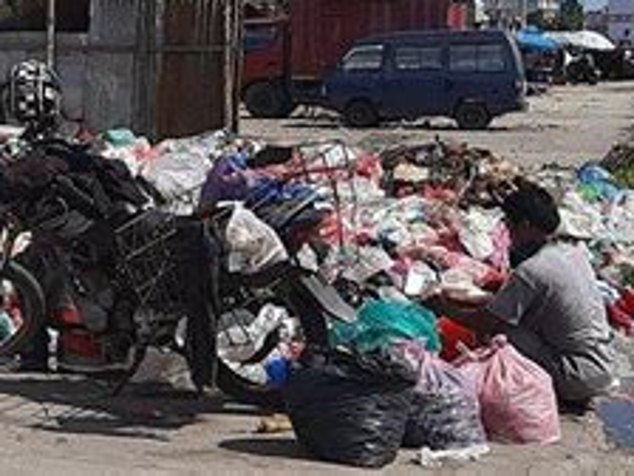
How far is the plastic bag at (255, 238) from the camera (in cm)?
714.5
